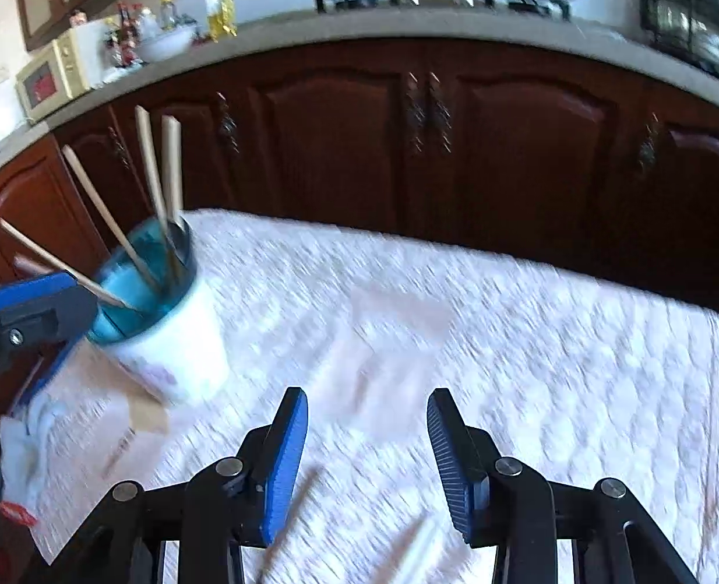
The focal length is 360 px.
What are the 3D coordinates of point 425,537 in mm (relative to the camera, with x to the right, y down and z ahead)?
(46, 171, 207)

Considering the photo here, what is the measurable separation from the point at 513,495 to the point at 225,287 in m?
0.384

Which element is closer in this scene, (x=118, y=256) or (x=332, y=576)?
(x=332, y=576)

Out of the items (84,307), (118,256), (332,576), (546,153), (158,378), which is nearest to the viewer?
(84,307)

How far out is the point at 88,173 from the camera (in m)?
0.887

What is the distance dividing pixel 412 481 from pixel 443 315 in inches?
5.91

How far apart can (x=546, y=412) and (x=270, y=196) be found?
732 mm

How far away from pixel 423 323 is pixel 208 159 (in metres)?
0.701

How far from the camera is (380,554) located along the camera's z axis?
0.201 meters

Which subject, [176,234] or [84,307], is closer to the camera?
[84,307]

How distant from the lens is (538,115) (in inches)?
20.27

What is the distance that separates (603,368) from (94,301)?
360 mm

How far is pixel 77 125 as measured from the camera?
75.3cm

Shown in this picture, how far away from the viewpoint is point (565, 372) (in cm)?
27.3

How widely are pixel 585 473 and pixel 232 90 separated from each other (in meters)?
0.823

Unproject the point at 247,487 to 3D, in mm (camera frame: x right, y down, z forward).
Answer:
(-26, 44, 71)

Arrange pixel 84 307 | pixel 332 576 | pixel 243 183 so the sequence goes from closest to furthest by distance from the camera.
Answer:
pixel 84 307
pixel 332 576
pixel 243 183

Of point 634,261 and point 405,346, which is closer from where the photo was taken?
point 405,346

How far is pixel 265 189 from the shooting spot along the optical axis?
31.34 inches

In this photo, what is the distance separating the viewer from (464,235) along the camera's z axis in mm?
736

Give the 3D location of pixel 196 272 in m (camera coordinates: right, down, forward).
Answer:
(-0.128, -0.016, 0.261)

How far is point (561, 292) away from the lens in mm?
293

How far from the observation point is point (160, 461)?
26.0 cm
